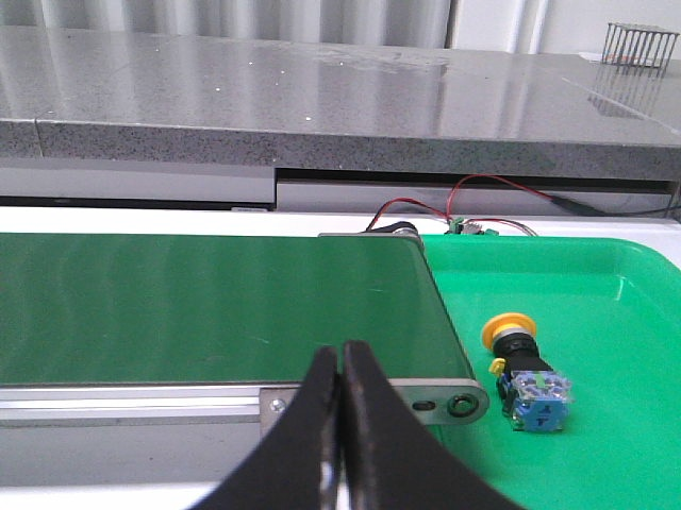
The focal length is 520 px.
[request] What's the depth of the button near (x=525, y=367) in this frame (mm)?
[reply] Around 315 mm.
[request] If the end effector travels 120 mm straight along where it's pointed, does it stop short of the green belt near (x=213, y=307)? (yes/no)
[reply] Yes
[request] Is the gripper going to be short of the green tray near (x=596, y=319) even after moving 100 mm in the direction it points? (yes/no)
[reply] Yes
